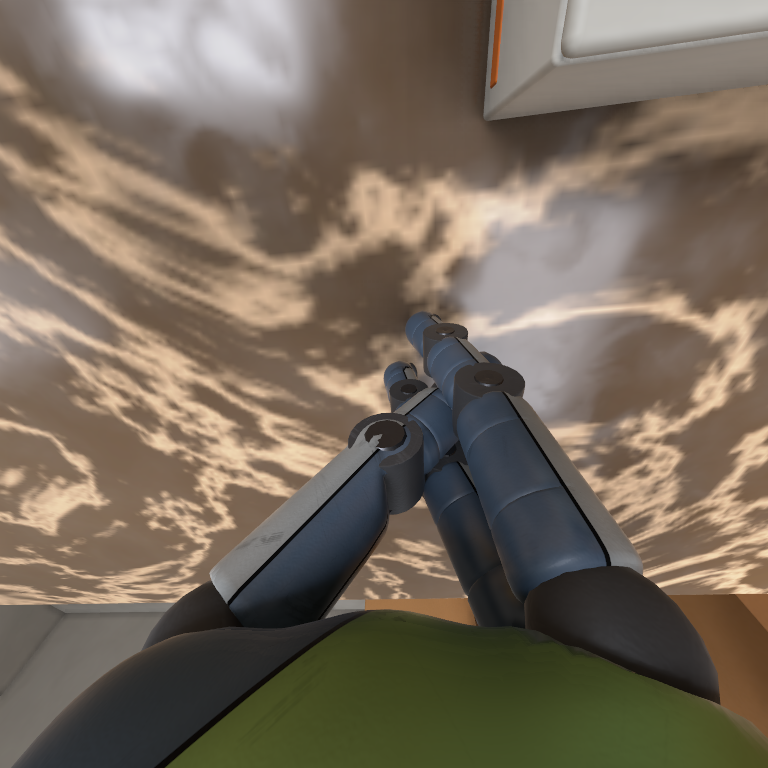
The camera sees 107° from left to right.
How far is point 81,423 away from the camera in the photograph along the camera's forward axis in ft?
0.575

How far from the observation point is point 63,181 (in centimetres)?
10.6

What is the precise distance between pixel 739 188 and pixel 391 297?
13.3 cm

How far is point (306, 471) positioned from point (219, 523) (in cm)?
10.7

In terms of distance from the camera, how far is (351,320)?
0.441 feet

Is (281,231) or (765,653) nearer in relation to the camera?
(281,231)

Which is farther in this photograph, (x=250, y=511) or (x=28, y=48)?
(x=250, y=511)

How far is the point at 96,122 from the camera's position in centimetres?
9.7

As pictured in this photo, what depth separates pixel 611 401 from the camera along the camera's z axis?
0.517ft

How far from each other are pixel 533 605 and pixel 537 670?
0.012 m

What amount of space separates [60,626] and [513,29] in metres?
4.145

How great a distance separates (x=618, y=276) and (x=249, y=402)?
0.192 meters

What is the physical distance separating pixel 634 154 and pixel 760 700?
2.157 m

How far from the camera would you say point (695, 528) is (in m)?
0.225

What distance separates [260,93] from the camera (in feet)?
0.302

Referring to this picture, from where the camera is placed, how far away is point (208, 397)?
162 mm

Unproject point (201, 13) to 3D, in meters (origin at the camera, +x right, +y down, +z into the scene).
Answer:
(-0.054, -0.109, 0.083)

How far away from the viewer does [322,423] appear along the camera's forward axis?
17.1cm

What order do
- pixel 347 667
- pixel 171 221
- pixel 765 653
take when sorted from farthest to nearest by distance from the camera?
1. pixel 765 653
2. pixel 171 221
3. pixel 347 667

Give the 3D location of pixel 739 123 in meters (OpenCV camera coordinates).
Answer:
(0.118, -0.086, 0.094)

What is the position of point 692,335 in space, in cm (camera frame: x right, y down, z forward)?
(14.8, -2.3, 13.5)

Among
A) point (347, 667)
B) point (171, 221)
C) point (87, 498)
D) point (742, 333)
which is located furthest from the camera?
point (87, 498)

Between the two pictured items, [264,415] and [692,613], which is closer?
[264,415]
